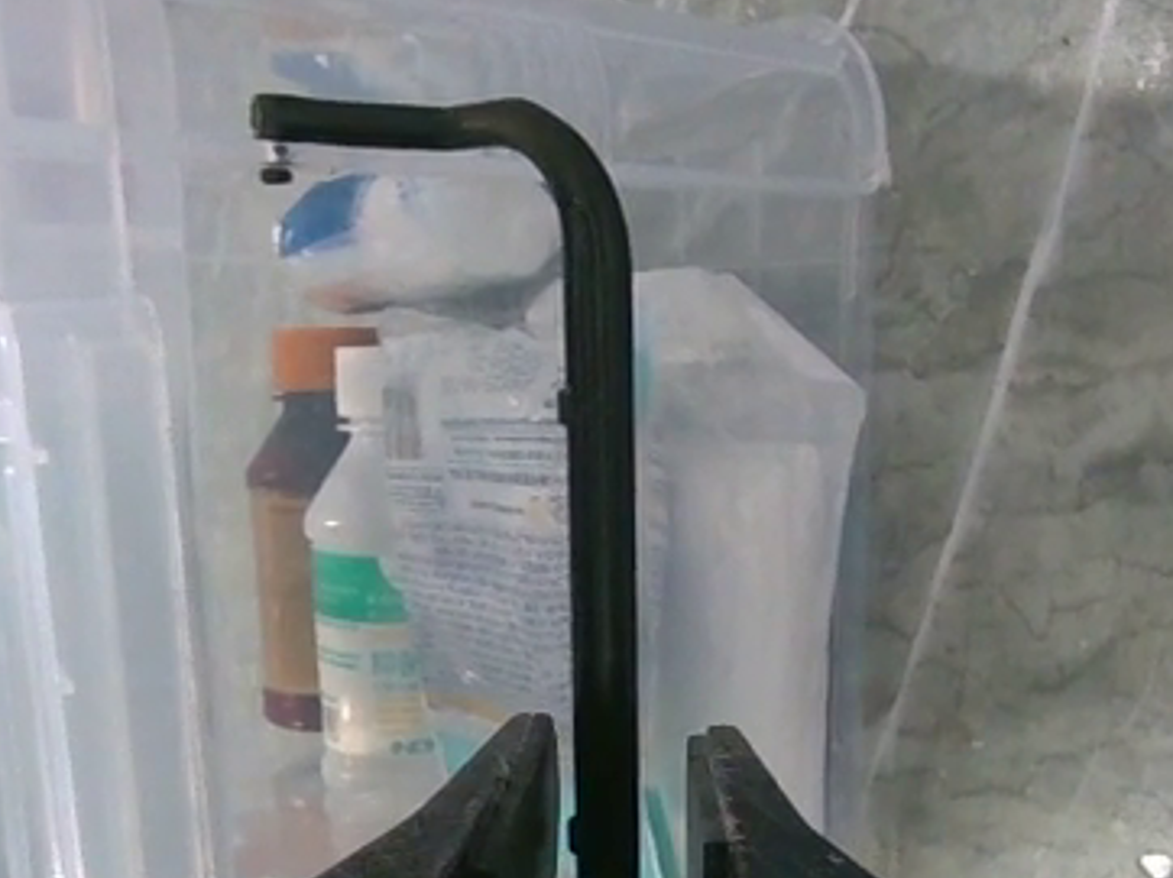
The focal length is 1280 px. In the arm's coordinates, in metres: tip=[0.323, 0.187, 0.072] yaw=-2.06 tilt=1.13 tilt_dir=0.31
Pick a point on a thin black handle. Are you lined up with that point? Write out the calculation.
Thin black handle: pixel (594, 403)
Going straight down, the gripper lands at: (1011, 660)
Offset right in the picture ≈ -0.004 m
Offset up in the picture ≈ 0.037 m
Picture right, in the arm's axes = (cos(yaw), sin(yaw)) = (cos(-2.06), sin(-2.06)) = (-0.470, -0.883)
Picture up, in the arm's axes = (-sin(yaw), cos(yaw)) = (0.883, -0.470)
Move = offset right · picture right + offset up · picture up = -0.004 · (-0.470, -0.883) + 0.037 · (0.883, -0.470) = (0.035, -0.014) m
New position = tip + move = (0.323, 0.187) + (0.035, -0.014) = (0.358, 0.173) m
Distance to move = √(0.035² + (-0.014)²) = 0.038 m
Lined up (within 0.02 m)? 0.038 ≥ 0.02, so no
